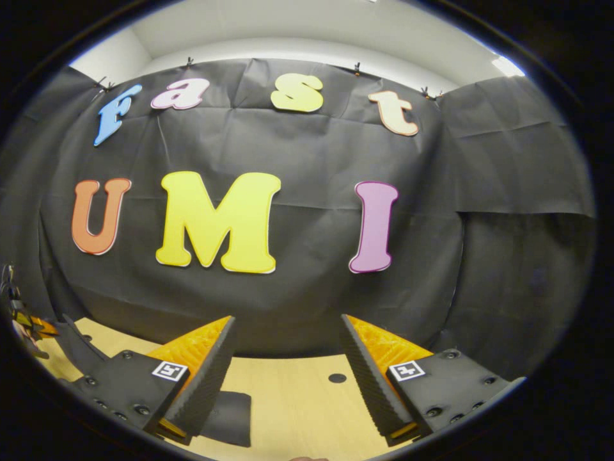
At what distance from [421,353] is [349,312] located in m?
0.661

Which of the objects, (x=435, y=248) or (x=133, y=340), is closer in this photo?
(x=133, y=340)

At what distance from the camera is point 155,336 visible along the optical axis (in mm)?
498

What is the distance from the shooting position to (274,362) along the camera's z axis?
586 mm

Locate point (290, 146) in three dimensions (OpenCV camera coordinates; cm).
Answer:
(-5.5, -33.5, 67.6)

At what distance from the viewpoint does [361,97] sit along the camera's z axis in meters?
0.813

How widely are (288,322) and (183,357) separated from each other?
0.614 metres

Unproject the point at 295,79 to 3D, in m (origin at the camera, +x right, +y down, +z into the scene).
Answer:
(-0.035, -0.851, 0.760)

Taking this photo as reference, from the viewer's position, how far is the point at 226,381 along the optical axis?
1.387 ft

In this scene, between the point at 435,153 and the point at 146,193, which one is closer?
the point at 146,193

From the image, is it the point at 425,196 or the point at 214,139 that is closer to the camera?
the point at 214,139

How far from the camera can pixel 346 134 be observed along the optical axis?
29.37 inches

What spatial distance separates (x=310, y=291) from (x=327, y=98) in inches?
36.44

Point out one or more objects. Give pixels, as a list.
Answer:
- table (300,403)

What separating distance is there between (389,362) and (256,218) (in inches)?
22.93

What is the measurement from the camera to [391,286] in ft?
2.368

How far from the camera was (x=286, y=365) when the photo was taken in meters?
0.571

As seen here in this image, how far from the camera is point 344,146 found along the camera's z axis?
2.409 ft
